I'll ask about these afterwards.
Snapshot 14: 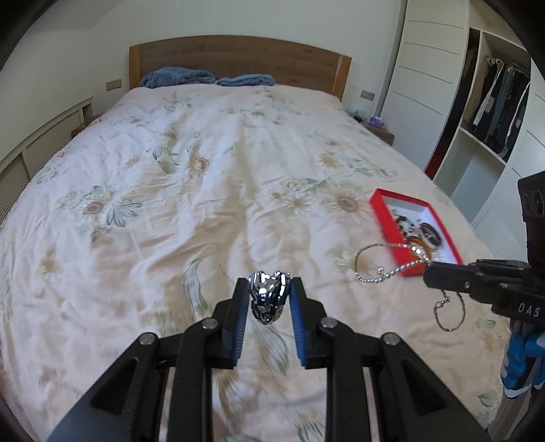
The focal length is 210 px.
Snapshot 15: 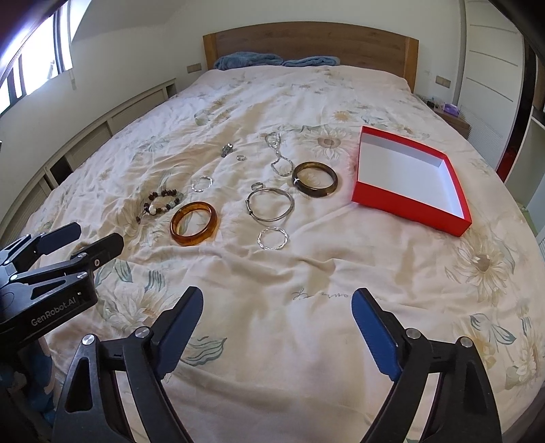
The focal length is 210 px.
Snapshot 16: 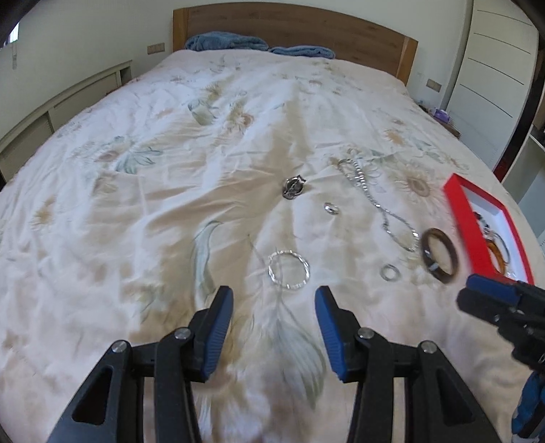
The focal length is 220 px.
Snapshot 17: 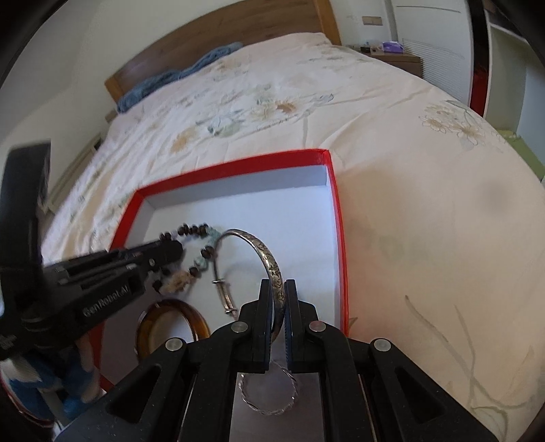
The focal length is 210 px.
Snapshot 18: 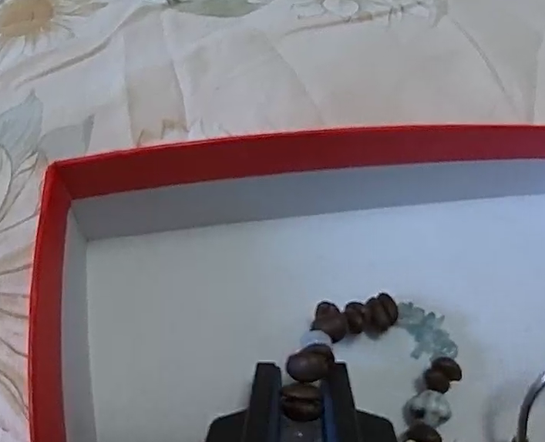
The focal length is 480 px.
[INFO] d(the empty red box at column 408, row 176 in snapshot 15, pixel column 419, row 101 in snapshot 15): 43.7 inches
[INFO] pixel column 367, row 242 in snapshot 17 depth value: 5.1 inches
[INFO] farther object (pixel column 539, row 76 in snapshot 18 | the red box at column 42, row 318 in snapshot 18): pixel column 539, row 76 in snapshot 18
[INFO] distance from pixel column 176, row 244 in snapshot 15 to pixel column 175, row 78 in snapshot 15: 91.6 inches
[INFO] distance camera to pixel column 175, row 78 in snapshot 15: 62.9 inches
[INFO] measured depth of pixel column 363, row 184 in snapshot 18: 5.8 inches
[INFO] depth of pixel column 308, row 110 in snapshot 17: 10.3 inches
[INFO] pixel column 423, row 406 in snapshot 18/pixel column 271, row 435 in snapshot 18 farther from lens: pixel column 423, row 406 in snapshot 18
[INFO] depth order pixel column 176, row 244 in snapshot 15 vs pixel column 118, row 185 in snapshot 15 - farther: pixel column 118, row 185 in snapshot 15
